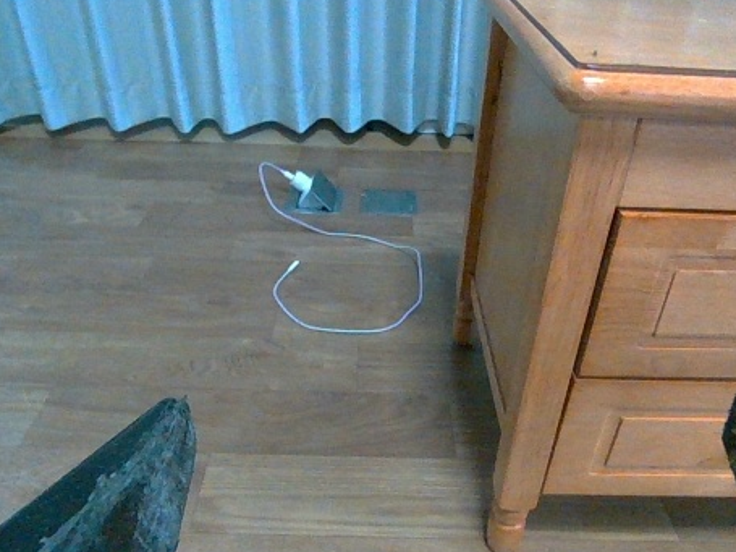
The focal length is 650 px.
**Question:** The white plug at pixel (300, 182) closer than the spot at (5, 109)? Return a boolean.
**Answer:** True

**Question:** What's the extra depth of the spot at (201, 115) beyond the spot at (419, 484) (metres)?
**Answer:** 0.94

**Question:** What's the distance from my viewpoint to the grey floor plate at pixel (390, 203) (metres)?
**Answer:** 1.40

